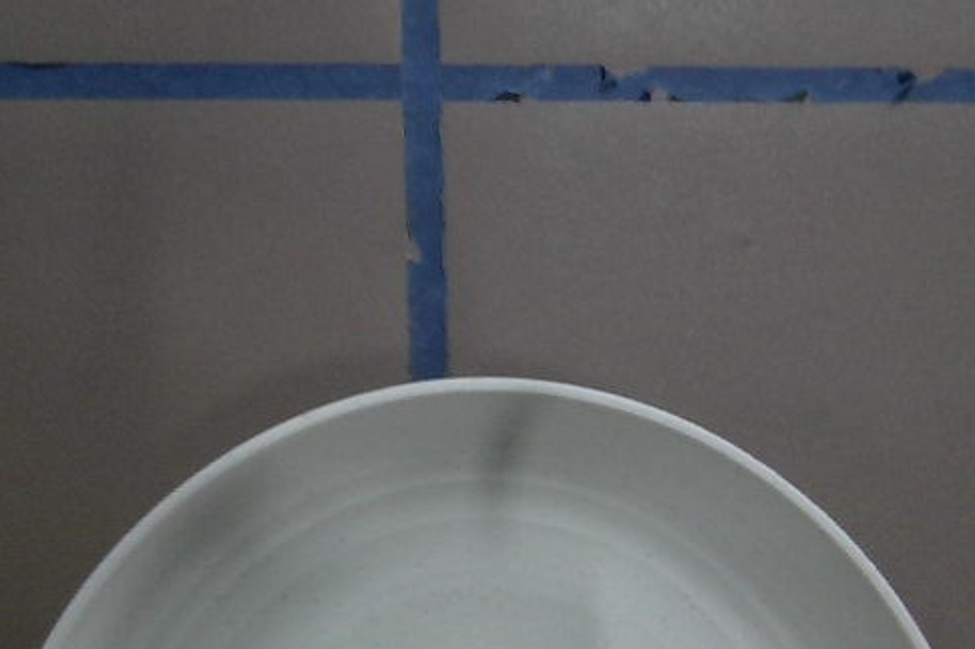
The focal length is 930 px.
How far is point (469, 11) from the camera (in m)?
0.245
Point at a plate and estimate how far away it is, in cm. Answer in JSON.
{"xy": [425, 553], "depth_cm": 21.2}
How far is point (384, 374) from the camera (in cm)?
22.7
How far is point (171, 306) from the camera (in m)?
0.227
